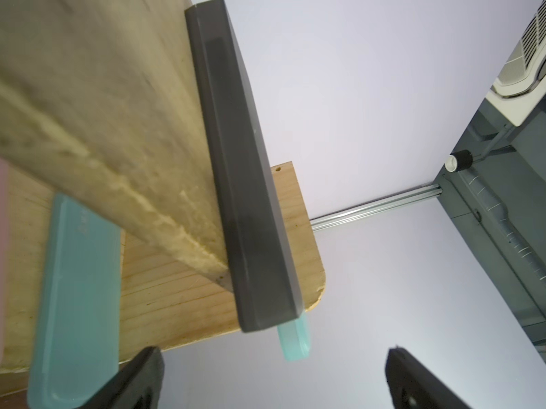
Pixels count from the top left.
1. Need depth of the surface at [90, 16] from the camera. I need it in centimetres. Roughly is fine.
6 cm
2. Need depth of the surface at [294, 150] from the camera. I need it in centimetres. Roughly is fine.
52 cm
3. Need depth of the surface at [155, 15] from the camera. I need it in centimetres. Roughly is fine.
10 cm
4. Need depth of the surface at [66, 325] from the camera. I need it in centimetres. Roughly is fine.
22 cm
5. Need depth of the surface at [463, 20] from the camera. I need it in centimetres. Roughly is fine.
38 cm
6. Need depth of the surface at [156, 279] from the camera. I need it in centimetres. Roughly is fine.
30 cm
